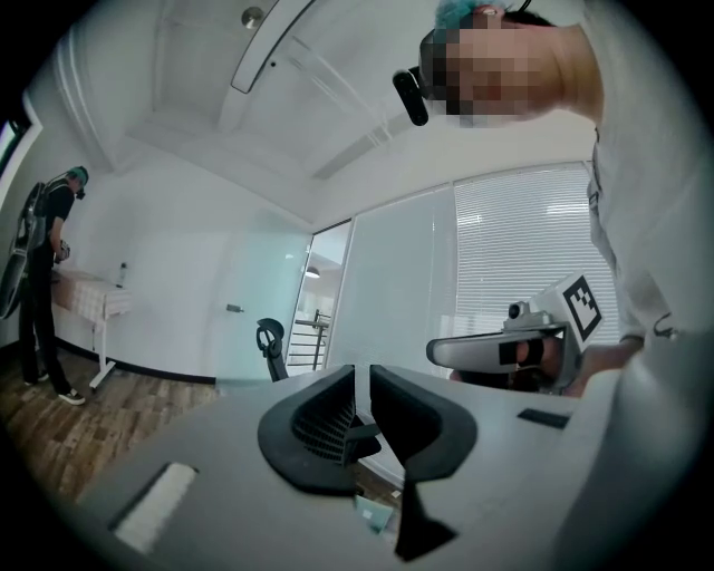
> how far away is the point at 351,325 from the camera in this shot
[A] 74cm
[B] 154cm
[C] 320cm
[B]
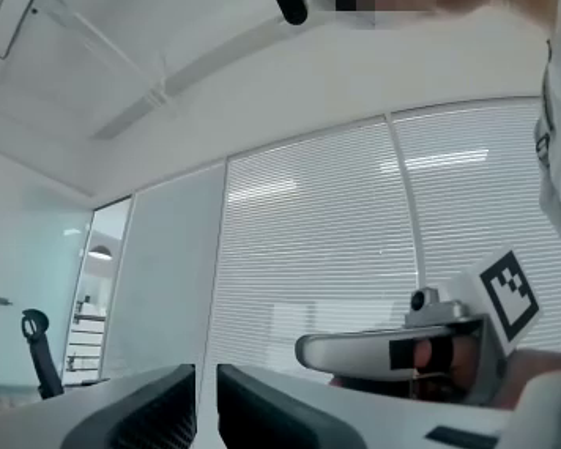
> how far away is the point at 29,259 from the camera in this shot
[A] 316cm
[B] 157cm
[B]
